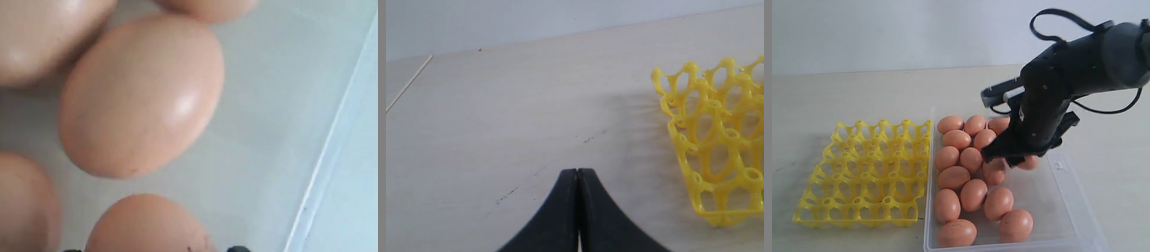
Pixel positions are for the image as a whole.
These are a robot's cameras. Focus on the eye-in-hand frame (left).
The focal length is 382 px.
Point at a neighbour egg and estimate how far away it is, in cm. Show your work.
Pixel: (141, 97)
Edge pixels: (92, 46), (190, 144)
Span in pixels = √((190 − 92)² + (144 − 46)²) = 139 px
True span ≈ 4.4 cm
Depth = focal length × true span / span in pixels = 382 × 4.4 / 139 = 12.1 cm
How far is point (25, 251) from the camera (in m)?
0.118
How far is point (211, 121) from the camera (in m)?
0.165
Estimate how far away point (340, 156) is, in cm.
17.5
